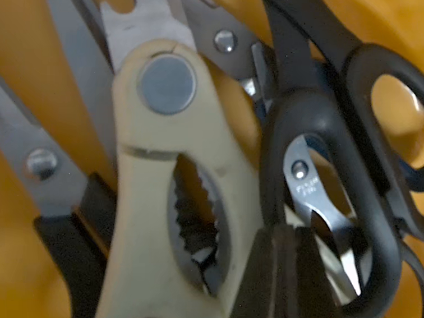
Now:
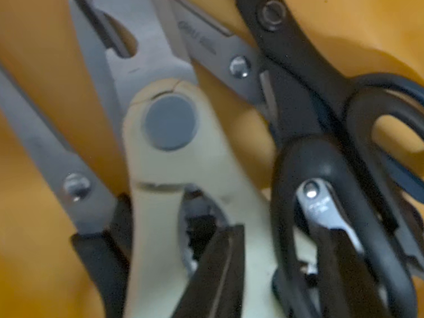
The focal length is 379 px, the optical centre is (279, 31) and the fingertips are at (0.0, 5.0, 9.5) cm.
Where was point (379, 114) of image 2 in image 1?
[381, 72]
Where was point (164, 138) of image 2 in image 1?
[159, 101]
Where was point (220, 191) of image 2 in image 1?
[215, 162]
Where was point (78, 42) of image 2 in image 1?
[48, 6]
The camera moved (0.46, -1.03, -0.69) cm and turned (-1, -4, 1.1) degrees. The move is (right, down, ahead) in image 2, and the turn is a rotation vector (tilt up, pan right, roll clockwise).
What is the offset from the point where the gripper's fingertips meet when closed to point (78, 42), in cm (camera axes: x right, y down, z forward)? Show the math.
Same point in image 1: (48, 6)
Lens distortion: small
Corrected for the turn = (48, 6) rotated by (1, 4, -1.1) degrees = (82, 4)
Shift in y = 4 - 42 = -38 px
Pixels from centre = 4 - 31 = -27 px
Depth = (focal length * move down - pixels from centre * move ahead) / shift = (379 * (-1.03) - (-27) * (-0.69)) / (-38) = (-390.37 - 18.63) / (-38) = -409 / (-38) = 10.8 cm
Right of the camera = (x - centre x) * depth / focal length = (78 - 279) * 10.8 / 379 = -5.7 cm
Down from the camera = (y - centre y) * depth / focal length = (42 - 31) * 10.8 / 379 = 0.3 cm
Offset = (right, down, depth) - fingertips = (-5.7, 0.3, 10.8) - (0.0, 5.0, 9.5) = (-5.7, -4.7, 1.3) cm
If I closed now, would that point be between the fingertips? no
